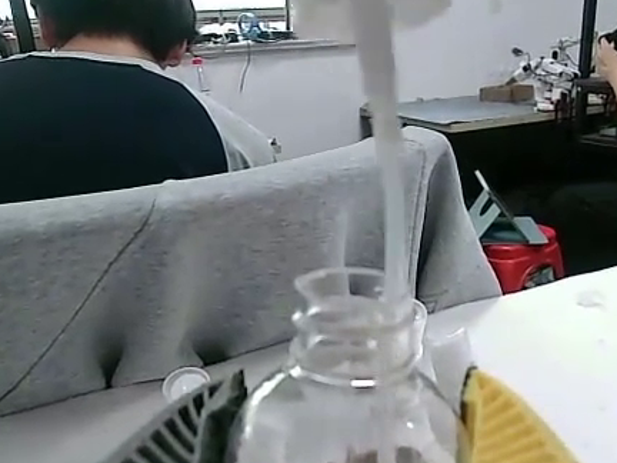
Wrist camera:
Is the surface at (86, 236) or is the surface at (454, 276) the farther one from the camera?
A: the surface at (86, 236)
B: the surface at (454, 276)
Answer: B
How do the surface at (126, 400) and the surface at (63, 6) compare, which is closer to the camera?
A: the surface at (63, 6)
B: the surface at (126, 400)
Answer: B
Less than 10 inches from the camera: is that where the surface at (167, 357) is?
A: Yes
B: No
Answer: B
